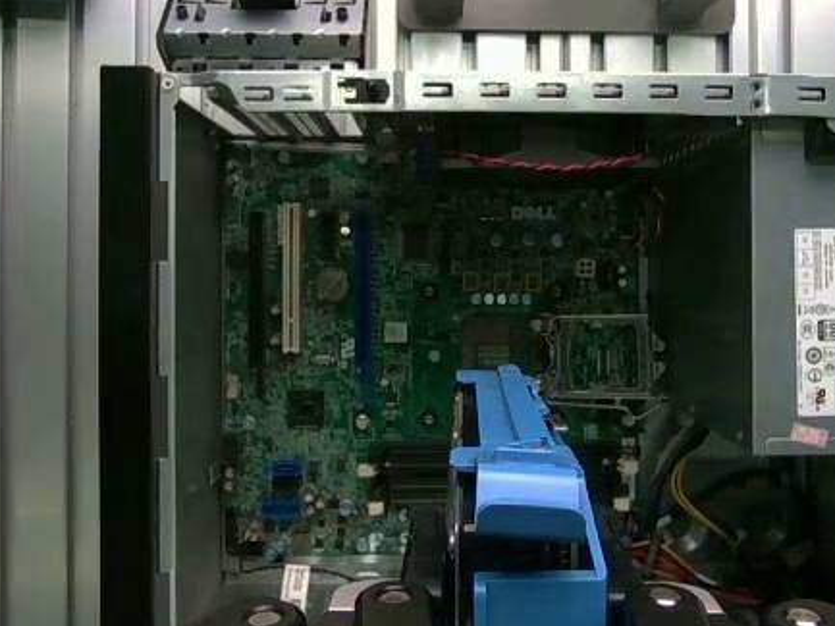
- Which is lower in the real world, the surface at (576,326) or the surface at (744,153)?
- The surface at (576,326) is lower.
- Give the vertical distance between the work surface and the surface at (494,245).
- Its height is 23 millimetres.
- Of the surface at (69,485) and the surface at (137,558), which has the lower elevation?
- It's the surface at (69,485).
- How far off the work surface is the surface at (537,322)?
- It's 20 millimetres up.
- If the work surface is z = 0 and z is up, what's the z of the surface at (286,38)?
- Its height is 133 millimetres.
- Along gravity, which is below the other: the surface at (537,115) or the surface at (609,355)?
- The surface at (609,355) is lower.
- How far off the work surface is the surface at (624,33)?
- It's 0 millimetres up.
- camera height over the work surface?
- The camera is at 466 millimetres.
